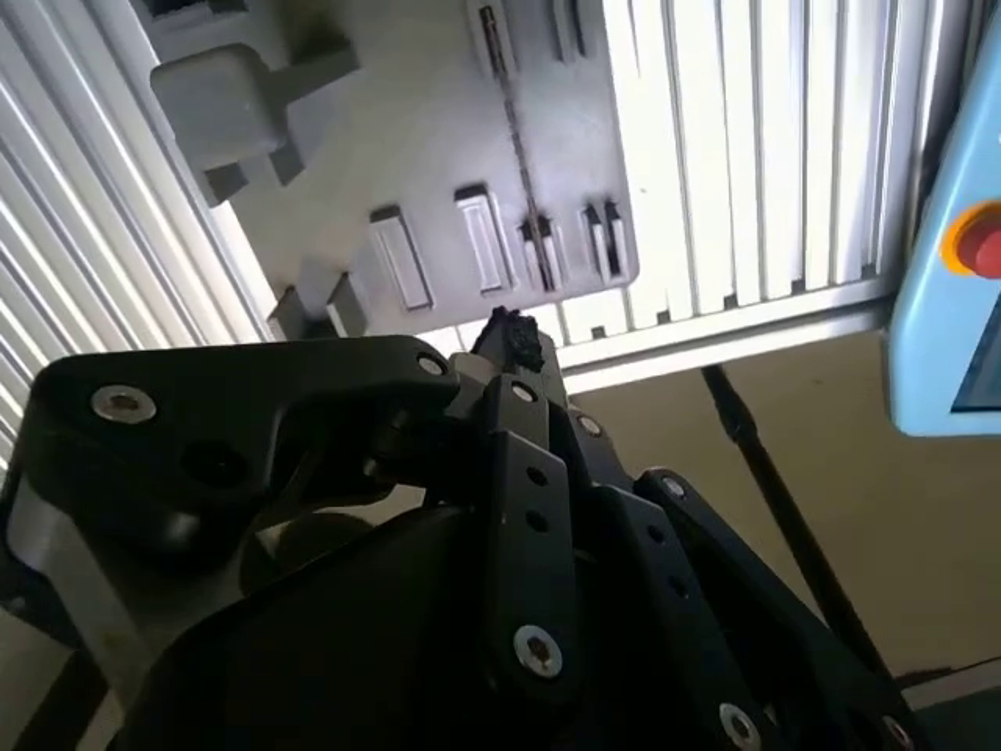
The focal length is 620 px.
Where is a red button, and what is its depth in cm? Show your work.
Location: (978, 251)
Edges: (979, 219), (979, 274)
Apparent span = 274 - 219 = 55 px
Physical span ≈ 2.6 cm
Depth = focal length · physical span / apparent span = 620 · 2.6 / 55 = 29.3 cm
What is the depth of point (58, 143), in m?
0.314
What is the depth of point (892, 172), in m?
0.326
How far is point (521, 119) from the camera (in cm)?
30.4
